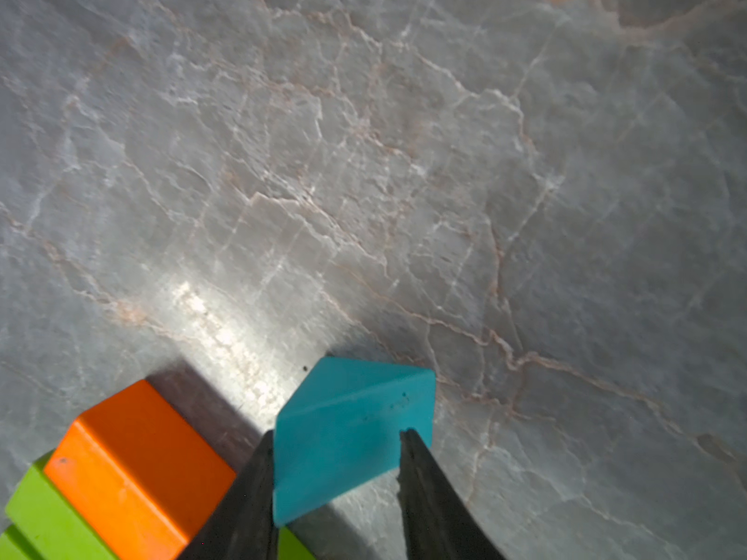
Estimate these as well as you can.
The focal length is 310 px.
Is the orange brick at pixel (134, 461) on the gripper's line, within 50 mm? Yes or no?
no

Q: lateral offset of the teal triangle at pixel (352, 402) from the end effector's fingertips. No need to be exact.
4 mm right

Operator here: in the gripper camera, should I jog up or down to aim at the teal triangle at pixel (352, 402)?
up

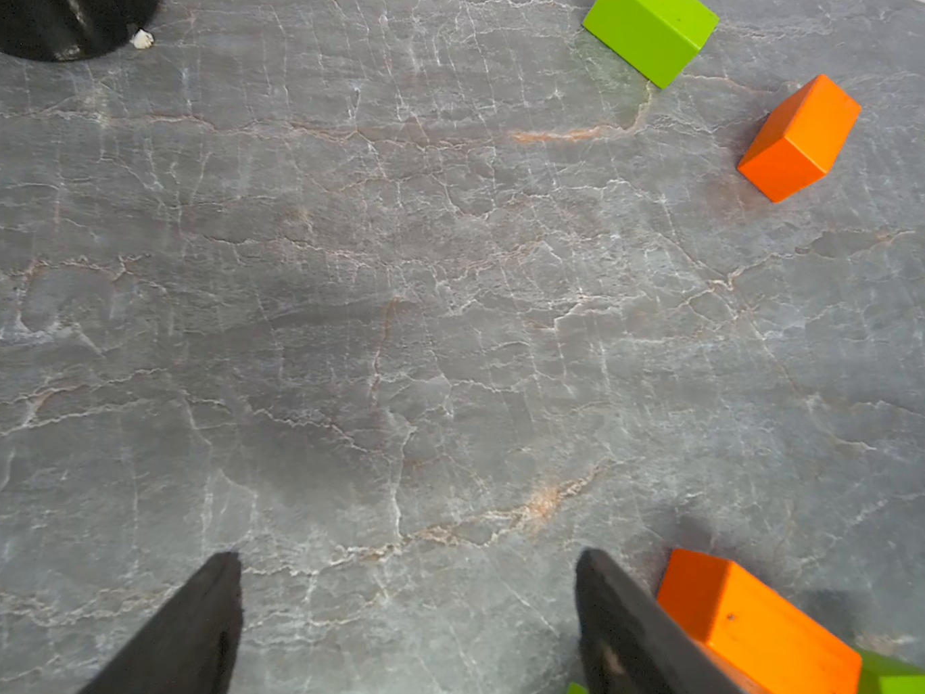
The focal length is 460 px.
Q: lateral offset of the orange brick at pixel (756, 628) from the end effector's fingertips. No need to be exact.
126 mm right

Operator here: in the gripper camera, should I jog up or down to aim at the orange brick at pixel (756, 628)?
down

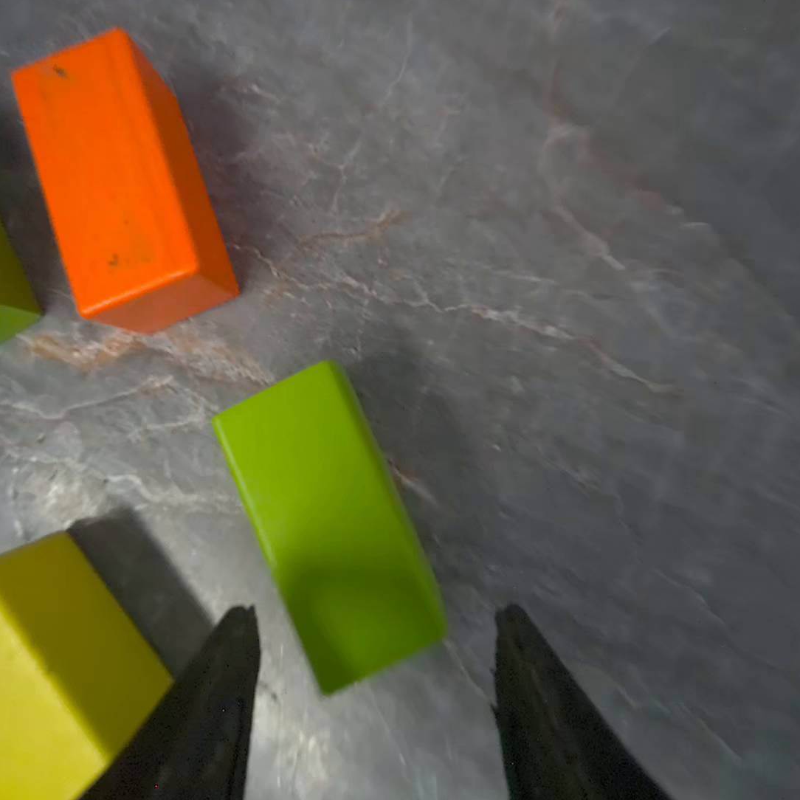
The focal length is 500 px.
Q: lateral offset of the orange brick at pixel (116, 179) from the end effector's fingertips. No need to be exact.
58 mm left

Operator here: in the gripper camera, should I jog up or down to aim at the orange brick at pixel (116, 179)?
up

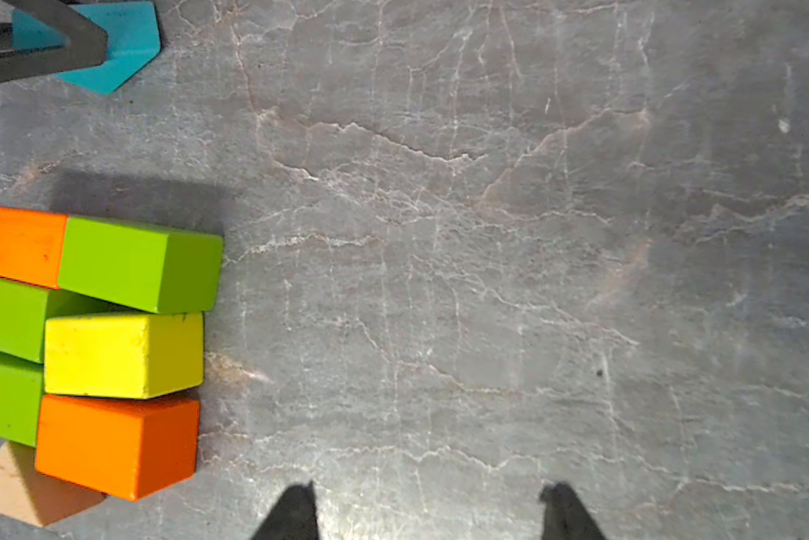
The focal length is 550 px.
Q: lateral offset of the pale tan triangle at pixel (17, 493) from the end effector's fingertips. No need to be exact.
172 mm left

